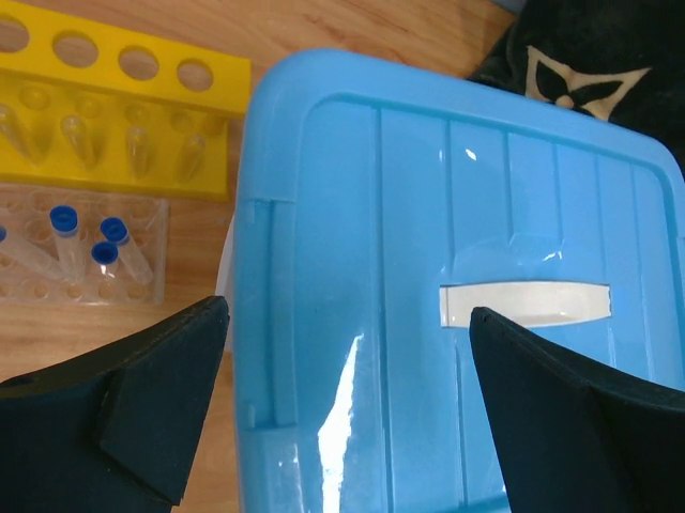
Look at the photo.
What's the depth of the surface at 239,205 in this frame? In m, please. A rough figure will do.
Close to 0.16 m.
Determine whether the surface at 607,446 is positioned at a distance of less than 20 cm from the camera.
yes
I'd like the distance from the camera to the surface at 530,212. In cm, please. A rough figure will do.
24 cm.
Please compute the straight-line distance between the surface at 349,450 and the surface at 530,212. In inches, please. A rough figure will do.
Somewhere around 6 in.
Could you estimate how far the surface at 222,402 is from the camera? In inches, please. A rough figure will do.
I'd say 13 in.
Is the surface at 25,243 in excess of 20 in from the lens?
no
